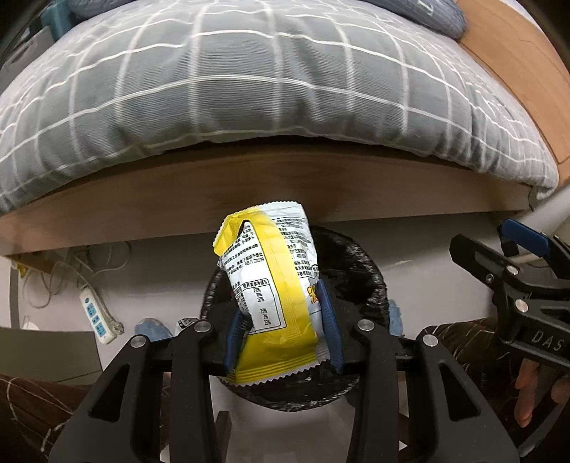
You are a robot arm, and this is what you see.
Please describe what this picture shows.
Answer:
A black gripper holds a yellow and white printed packet above a round bin with a black liner, beside a bed with a grey checked cover.
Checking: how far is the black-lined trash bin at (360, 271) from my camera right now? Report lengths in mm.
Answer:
Approx. 329 millimeters
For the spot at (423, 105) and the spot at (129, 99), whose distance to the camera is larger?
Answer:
The spot at (423, 105)
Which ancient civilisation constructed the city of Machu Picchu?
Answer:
Machu Picchu was constructed by the Inca civilisation.
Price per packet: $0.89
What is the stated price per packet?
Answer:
The stated price is $0.89 per packet.
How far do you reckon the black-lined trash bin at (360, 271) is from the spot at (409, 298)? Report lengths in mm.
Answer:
Approx. 406 millimeters
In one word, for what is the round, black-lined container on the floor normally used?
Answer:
Disposal
